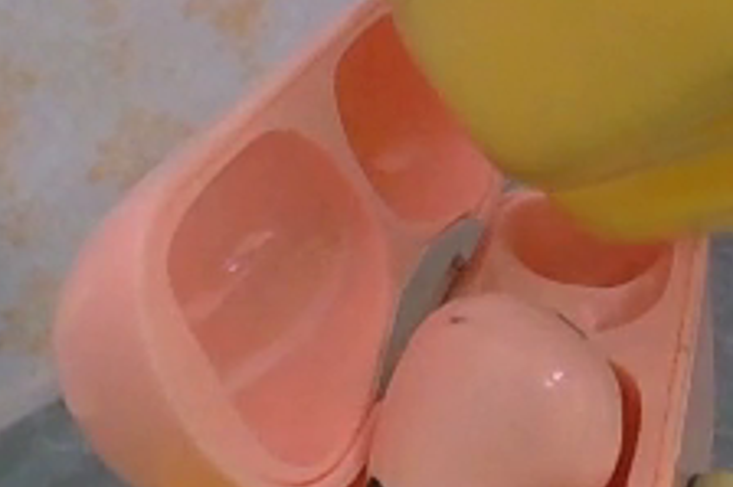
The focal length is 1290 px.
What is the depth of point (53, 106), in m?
0.61
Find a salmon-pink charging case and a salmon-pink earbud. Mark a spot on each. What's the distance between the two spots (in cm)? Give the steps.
Salmon-pink charging case: pixel (240, 302), depth ≈ 8.0 cm
Salmon-pink earbud: pixel (492, 449), depth ≈ 7.4 cm
Gap in the image plane ≈ 1.7 cm
Depth gap = 8.0 - 7.4 = 0.6 cm
Distance = √(gap in the image plane² + depth gap²) = √(1.7² + 0.6²) = 1.8 cm
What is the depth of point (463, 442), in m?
0.07
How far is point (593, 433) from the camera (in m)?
0.07
